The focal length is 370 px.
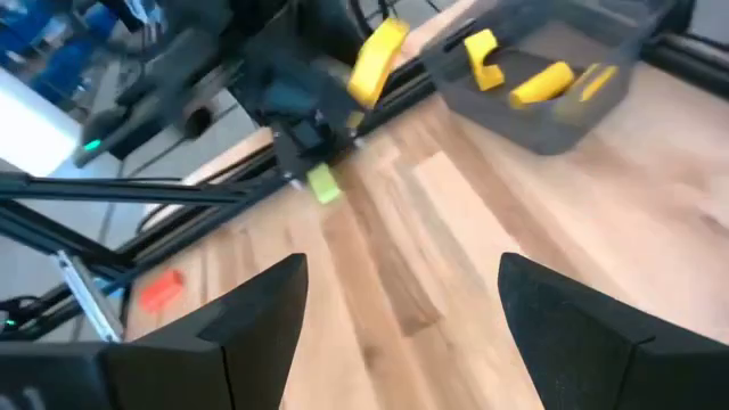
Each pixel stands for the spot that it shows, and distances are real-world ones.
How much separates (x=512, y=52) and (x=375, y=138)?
0.704ft

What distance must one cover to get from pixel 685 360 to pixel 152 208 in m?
0.738

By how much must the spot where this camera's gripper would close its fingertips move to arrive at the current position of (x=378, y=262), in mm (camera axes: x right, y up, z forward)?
(1, -40, 289)

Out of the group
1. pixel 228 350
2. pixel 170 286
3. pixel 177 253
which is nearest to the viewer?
pixel 228 350

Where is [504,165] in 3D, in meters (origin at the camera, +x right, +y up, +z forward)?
(0.147, 0.046, 0.399)

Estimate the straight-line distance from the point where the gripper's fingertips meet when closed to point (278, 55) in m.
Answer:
0.167

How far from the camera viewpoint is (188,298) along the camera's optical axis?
497 mm

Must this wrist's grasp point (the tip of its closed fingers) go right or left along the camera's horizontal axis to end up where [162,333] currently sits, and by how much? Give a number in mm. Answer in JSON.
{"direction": "left", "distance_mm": 46}

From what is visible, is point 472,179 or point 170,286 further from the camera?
point 170,286

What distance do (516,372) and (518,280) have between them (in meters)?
0.234

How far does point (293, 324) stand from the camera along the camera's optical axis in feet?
0.304

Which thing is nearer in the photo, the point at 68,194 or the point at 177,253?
the point at 68,194

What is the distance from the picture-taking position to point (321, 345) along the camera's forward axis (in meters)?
0.371

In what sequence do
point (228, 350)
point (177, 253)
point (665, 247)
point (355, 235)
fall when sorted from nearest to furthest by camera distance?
1. point (228, 350)
2. point (665, 247)
3. point (355, 235)
4. point (177, 253)

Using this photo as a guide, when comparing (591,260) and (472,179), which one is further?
(472,179)

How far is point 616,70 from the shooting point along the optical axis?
34.5 centimetres

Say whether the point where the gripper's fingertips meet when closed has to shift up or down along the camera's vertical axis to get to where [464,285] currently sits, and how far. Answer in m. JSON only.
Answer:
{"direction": "down", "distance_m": 0.053}

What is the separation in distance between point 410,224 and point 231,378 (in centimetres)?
35.4

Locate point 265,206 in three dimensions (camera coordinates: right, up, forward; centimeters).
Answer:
(-14.8, 0.2, 53.8)

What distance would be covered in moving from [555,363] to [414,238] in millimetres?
317

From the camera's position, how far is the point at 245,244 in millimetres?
511

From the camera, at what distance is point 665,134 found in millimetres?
340

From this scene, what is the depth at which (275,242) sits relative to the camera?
19.20 inches

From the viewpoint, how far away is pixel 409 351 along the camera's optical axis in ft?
1.084

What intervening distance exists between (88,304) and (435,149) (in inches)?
19.92

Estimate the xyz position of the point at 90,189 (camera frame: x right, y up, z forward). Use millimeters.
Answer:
(-348, 23, 459)

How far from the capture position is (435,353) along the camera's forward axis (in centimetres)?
31.9
